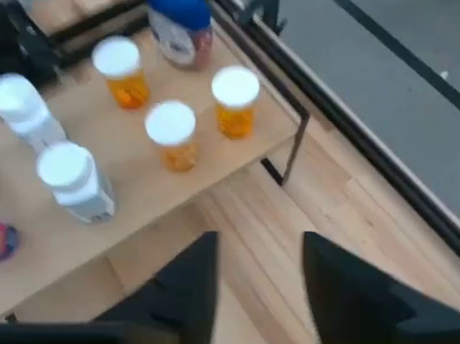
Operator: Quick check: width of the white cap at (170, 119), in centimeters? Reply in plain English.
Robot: A gripper closing on the white cap at (170, 119) needs an opening of about 4.5 cm.
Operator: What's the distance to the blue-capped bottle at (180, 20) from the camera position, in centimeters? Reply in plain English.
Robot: The range from the camera to the blue-capped bottle at (180, 20) is 36.8 cm.
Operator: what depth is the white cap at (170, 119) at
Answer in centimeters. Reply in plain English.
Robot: Seen from the camera, the white cap at (170, 119) lies at a depth of 33.5 cm.
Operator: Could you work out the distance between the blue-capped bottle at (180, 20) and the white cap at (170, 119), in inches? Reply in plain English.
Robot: Straight-line distance, the blue-capped bottle at (180, 20) to the white cap at (170, 119): 4.3 in.
